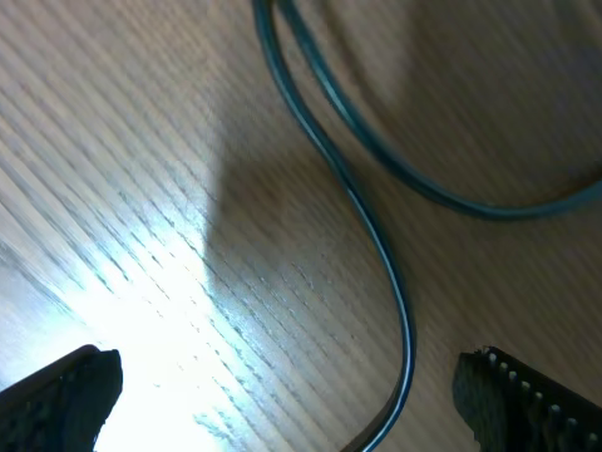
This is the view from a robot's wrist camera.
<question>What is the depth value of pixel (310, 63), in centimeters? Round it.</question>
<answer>~13 cm.</answer>
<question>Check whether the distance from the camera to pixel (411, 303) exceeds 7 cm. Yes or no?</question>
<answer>Yes.</answer>
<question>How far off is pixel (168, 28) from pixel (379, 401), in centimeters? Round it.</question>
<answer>~15 cm.</answer>
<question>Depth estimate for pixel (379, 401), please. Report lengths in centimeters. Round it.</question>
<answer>~15 cm.</answer>
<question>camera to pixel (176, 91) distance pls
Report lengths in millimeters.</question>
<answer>~134 mm.</answer>
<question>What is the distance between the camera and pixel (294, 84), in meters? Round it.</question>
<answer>~0.13 m.</answer>
